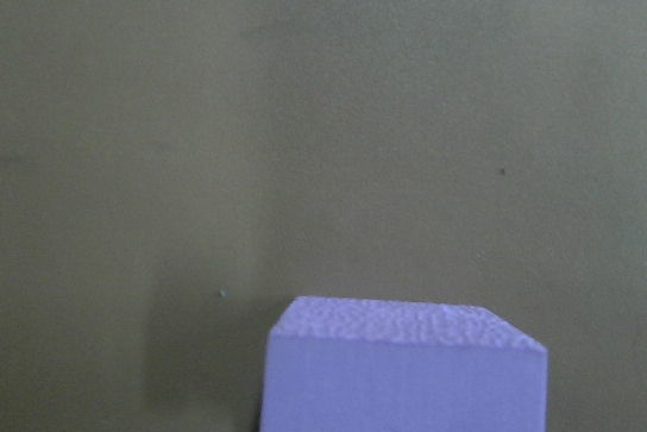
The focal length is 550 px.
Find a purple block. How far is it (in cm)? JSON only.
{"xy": [382, 387], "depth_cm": 11.9}
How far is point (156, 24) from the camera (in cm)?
18.7
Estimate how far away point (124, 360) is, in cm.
18.0
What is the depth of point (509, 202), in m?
0.18
